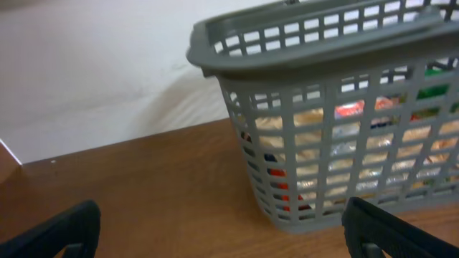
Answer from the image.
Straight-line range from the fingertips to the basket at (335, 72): 0.124 m.
